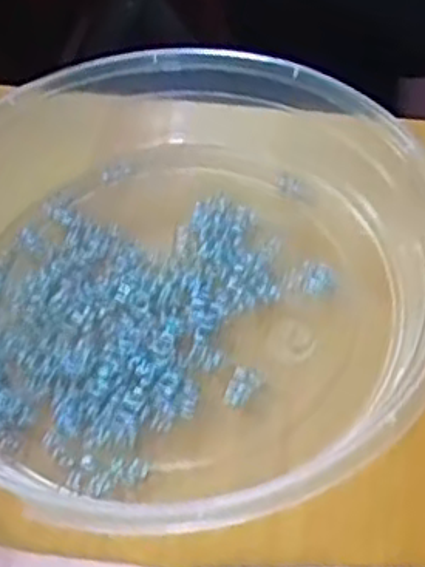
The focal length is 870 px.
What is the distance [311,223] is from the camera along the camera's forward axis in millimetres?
368

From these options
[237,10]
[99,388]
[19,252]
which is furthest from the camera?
[237,10]

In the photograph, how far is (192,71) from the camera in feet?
1.234

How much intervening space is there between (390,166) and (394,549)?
0.459ft

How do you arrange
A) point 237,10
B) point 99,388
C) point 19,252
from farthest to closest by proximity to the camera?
1. point 237,10
2. point 19,252
3. point 99,388

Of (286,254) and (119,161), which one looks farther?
(119,161)

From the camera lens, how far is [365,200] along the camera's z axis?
356 mm

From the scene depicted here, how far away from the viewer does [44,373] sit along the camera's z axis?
0.322m

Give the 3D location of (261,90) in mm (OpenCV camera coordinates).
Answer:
(21, -85, 377)

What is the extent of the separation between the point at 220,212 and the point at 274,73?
66 millimetres

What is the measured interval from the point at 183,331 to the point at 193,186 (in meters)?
0.076

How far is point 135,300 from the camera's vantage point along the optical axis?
337 mm

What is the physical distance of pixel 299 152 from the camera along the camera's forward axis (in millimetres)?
379

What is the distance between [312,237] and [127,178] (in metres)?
0.085

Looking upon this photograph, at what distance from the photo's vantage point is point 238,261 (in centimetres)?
34.7

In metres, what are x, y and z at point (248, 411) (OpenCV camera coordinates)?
(0.013, 0.044, 0.315)

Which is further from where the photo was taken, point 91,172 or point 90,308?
point 91,172

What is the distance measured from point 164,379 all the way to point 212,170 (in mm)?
107

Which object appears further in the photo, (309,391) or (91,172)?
(91,172)

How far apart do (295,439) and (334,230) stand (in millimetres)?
93

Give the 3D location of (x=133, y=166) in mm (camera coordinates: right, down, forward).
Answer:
(-34, -51, 384)

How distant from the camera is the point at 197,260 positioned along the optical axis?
0.349 meters

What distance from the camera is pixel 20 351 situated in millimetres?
327
